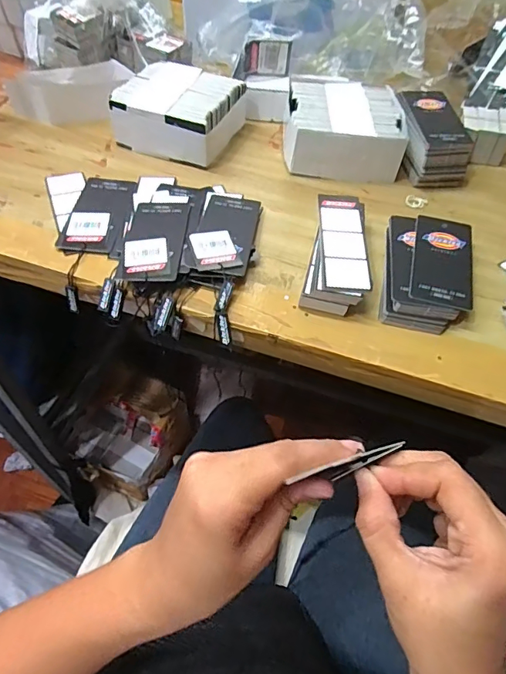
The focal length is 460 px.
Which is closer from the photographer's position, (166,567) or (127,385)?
(166,567)

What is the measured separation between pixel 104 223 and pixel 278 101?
0.897 feet

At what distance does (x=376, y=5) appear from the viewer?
0.507 metres

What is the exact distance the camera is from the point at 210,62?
597 mm

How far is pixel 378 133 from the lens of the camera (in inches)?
18.11

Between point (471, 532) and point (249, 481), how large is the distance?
0.091 metres

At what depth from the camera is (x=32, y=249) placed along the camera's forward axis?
15.94 inches

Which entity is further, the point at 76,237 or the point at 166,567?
the point at 76,237

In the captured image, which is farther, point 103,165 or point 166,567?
point 103,165

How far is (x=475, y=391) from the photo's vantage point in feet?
1.128

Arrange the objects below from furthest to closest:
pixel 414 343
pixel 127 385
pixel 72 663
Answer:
pixel 127 385, pixel 414 343, pixel 72 663

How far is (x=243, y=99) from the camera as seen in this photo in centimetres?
52.5

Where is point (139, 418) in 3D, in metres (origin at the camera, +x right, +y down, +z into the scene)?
(-0.266, 0.191, 1.087)

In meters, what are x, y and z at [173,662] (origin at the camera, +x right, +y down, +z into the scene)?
(-0.049, 0.201, 0.287)

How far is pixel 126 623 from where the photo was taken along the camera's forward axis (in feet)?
0.733

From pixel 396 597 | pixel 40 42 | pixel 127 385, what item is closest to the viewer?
pixel 396 597

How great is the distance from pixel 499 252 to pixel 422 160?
4.81 inches

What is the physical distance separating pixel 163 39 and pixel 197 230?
30.0 centimetres

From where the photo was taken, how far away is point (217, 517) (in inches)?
7.66

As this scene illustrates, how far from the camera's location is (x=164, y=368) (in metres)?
1.204

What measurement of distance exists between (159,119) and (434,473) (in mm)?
426

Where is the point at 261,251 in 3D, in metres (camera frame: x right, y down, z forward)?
(0.007, -0.079, 0.424)

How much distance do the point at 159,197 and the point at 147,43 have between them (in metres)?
0.244
